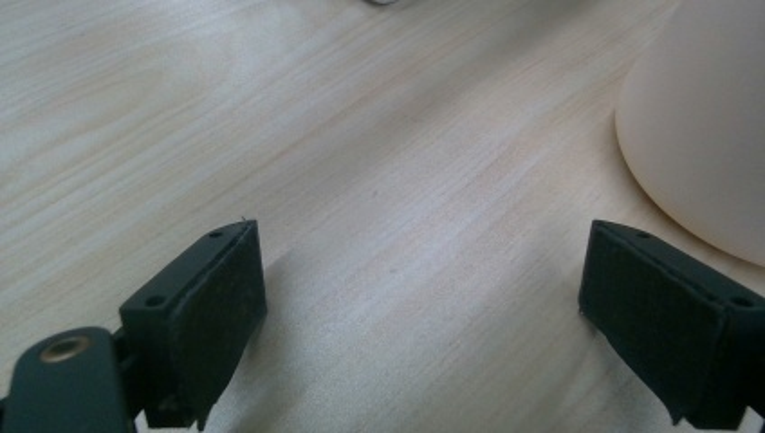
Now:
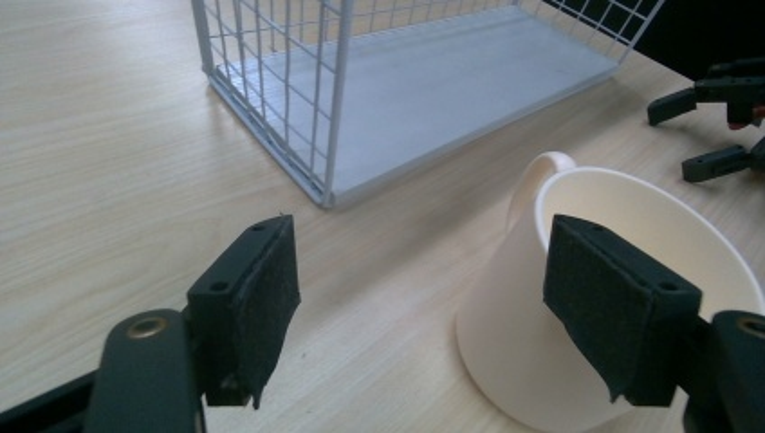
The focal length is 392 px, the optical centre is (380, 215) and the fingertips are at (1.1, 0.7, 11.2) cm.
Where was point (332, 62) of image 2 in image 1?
out of view
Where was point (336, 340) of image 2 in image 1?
[423, 167]
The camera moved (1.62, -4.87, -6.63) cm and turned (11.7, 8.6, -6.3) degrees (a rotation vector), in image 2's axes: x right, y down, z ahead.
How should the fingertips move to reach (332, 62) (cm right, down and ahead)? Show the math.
Match in image 1: out of view, so can't triangulate
Depth ≈ 32.0 cm
Right of the camera = (x - centre x) * depth / focal length = (332 - 380) * 32.0 / 392 = -3.9 cm
Down from the camera = (y - centre y) * depth / focal length = (62 - 215) * 32.0 / 392 = -12.5 cm
From the fingertips = (right, down, depth) - fingertips = (-3.9, -12.5, 32.0) - (1.1, 0.7, 11.2) = (-5.0, -13.2, 20.8) cm
If I closed now, would that point be between the fingertips? no
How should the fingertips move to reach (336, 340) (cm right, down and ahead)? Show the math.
Match in image 1: (423, 167)
Lens distortion: small
Without the rotation = (423, 167) rotated by (-11.7, -8.6, 6.3) degrees = (364, 249)
Parallax in y = 249 - 340 = -91 px
Pixels from centre = 249 - 215 = 34 px
Depth = (focal length * move down - pixels from centre * move ahead) / parallax = (392 * (-4.87) - 34 * (-6.63)) / (-91) = (-1909.04 - (-225.42)) / (-91) = -1683.62 / (-91) = 18.5 cm
Right of the camera = (x - centre x) * depth / focal length = (336 - 380) * 18.5 / 392 = -2.1 cm
Down from the camera = (y - centre y) * depth / focal length = (340 - 215) * 18.5 / 392 = 5.9 cm
From the fingertips = (right, down, depth) - fingertips = (-2.1, 5.9, 18.5) - (1.1, 0.7, 11.2) = (-3.2, 5.2, 7.3) cm
If I closed now, would that point be between the fingertips? no
